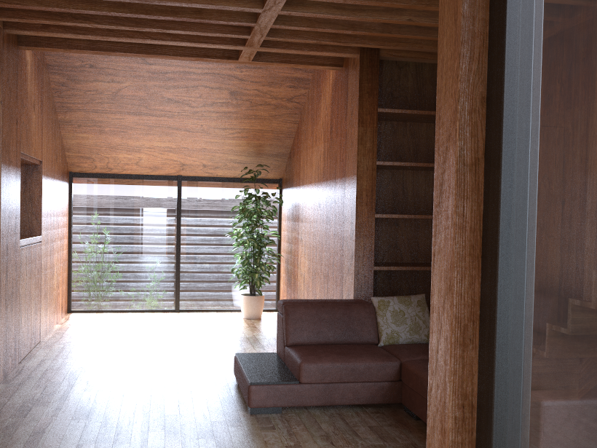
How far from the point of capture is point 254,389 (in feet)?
11.9

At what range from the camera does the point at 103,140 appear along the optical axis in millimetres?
6649

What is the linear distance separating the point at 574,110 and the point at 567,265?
0.77 ft

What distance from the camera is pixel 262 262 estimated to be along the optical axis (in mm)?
7226

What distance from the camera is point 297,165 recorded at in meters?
6.69

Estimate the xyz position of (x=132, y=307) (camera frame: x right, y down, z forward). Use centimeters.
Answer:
(-187, 94, 725)

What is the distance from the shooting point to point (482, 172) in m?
1.20

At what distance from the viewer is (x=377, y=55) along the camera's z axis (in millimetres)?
4631

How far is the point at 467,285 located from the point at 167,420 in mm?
2706

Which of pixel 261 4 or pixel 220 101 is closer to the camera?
pixel 261 4

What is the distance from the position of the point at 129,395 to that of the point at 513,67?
342 cm

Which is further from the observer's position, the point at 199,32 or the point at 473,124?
the point at 199,32

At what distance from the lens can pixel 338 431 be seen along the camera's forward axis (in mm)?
3411

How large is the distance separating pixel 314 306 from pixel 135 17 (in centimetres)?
216

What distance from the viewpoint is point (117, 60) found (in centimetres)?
570

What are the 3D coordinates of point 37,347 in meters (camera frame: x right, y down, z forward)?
(-2.16, 1.02, 5.29)

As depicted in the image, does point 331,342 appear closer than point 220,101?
Yes

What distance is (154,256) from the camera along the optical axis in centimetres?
729

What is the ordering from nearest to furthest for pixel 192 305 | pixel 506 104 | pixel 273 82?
1. pixel 506 104
2. pixel 273 82
3. pixel 192 305

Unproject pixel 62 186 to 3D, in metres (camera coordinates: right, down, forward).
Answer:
(-2.43, -0.39, 6.59)

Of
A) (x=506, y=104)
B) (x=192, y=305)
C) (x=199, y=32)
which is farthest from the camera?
(x=192, y=305)

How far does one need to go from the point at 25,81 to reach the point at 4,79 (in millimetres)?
671

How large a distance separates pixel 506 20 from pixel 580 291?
49 centimetres
